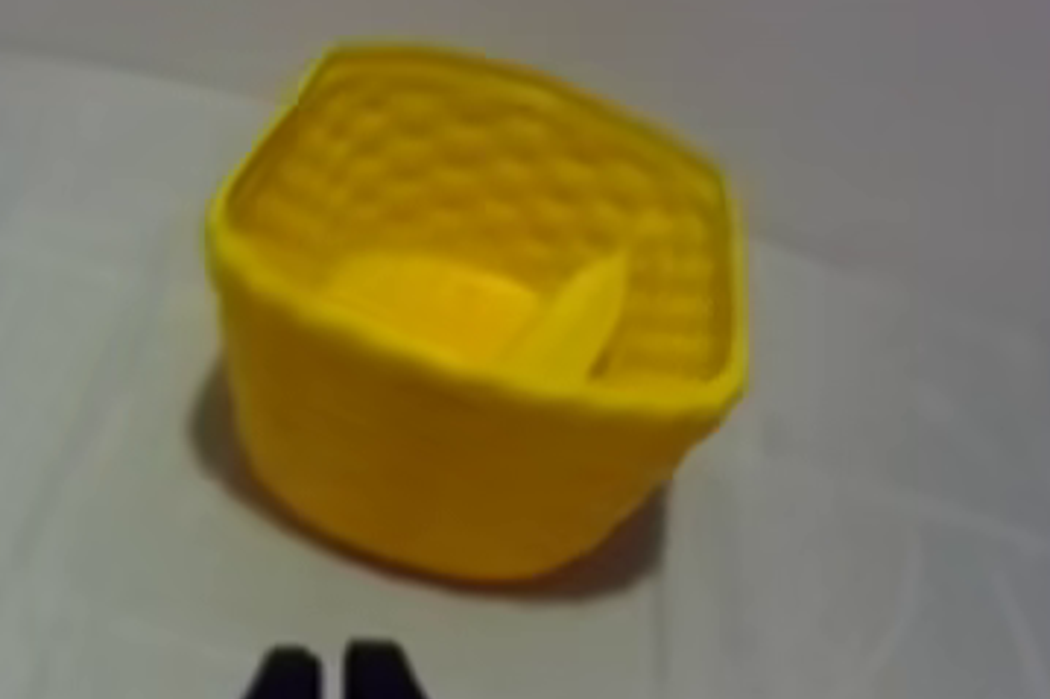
The width across the basket @ (437,153) works out to 6.9 in.
The estimated depth of the basket @ (437,153) from the camera is 18.9 in.
